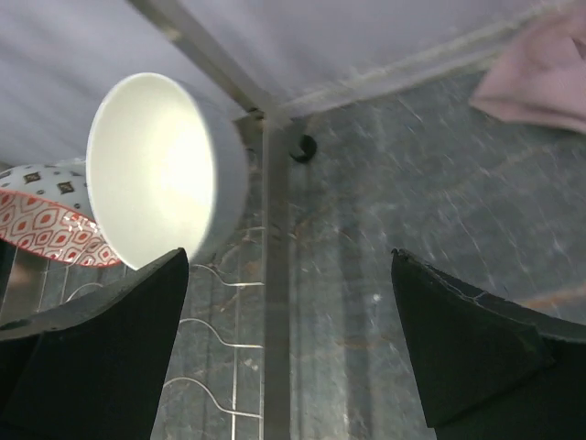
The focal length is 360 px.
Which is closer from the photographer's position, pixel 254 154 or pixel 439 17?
pixel 439 17

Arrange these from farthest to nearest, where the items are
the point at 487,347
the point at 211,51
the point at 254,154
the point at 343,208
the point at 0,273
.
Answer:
the point at 0,273
the point at 254,154
the point at 343,208
the point at 211,51
the point at 487,347

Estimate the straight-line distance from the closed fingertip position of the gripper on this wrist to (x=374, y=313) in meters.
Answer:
0.113

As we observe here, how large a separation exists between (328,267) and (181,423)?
0.568 ft

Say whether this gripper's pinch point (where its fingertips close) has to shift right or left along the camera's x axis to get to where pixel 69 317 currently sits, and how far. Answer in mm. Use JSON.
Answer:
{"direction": "left", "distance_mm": 49}

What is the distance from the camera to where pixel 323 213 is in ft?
0.913

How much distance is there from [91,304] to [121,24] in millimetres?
224

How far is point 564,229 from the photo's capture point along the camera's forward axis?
0.657 feet

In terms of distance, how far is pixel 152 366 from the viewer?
0.368 ft

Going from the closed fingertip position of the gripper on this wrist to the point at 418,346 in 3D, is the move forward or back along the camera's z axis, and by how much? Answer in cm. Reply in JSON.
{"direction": "back", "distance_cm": 3.1}

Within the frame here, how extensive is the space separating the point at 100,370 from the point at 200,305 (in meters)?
0.235

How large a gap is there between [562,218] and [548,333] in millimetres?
173

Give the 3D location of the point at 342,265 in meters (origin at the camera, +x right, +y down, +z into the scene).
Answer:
(0.036, 0.032, 0.258)

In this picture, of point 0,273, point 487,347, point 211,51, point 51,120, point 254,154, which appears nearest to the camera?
point 487,347

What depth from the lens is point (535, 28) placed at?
0.229 meters

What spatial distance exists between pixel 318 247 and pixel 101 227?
0.151 meters

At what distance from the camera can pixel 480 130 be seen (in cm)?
23.9

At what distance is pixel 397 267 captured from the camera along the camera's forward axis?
141 millimetres

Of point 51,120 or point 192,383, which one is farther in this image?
point 51,120

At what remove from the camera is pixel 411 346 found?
126 mm

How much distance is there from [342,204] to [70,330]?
22.0 cm

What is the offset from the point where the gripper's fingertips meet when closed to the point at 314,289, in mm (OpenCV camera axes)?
(18, 33, 113)

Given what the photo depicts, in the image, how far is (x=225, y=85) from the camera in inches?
8.46

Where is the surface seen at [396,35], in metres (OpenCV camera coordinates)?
(0.071, -0.128, 0.245)

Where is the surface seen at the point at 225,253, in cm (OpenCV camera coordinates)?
(-5.9, 2.8, 31.3)

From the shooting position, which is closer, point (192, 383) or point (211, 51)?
point (211, 51)

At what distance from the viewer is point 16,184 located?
9.63 inches
